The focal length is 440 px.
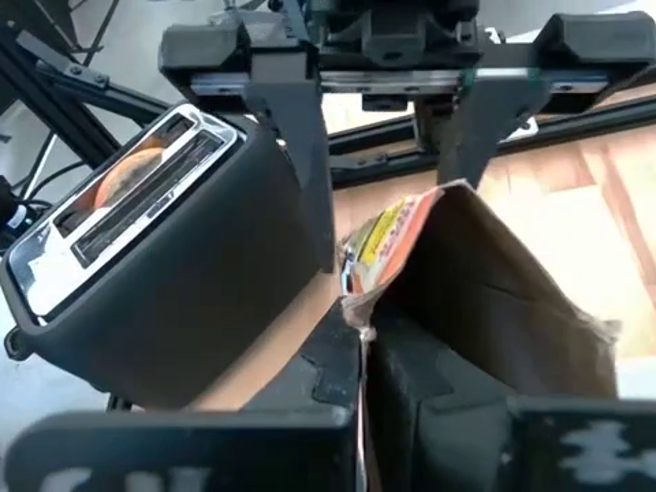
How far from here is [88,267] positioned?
0.301 m

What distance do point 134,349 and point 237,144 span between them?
174 millimetres

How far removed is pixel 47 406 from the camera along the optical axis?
61.02 inches

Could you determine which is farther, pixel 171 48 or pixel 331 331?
pixel 171 48

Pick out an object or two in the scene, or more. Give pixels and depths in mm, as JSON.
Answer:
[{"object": "cereal bag", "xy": [487, 295], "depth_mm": 110}, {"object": "bagel", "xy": [126, 174], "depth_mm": 348}, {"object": "toaster", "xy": [172, 274], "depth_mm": 317}]

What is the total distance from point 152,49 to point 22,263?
10.047ft

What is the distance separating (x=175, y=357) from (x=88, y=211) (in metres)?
0.137

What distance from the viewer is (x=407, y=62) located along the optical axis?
0.580ft

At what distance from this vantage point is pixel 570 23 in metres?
0.158

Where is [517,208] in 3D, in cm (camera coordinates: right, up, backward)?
(18.3, 3.6, -43.8)

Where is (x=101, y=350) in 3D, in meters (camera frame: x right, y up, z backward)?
(-0.163, -0.075, -0.310)

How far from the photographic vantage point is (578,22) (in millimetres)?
158

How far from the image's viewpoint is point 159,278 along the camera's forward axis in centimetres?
31.2

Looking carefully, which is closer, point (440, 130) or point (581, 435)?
point (581, 435)

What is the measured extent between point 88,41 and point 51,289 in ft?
12.436

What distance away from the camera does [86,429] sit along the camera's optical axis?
0.033 metres

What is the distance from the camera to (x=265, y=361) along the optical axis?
424 mm

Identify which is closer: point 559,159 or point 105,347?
point 105,347
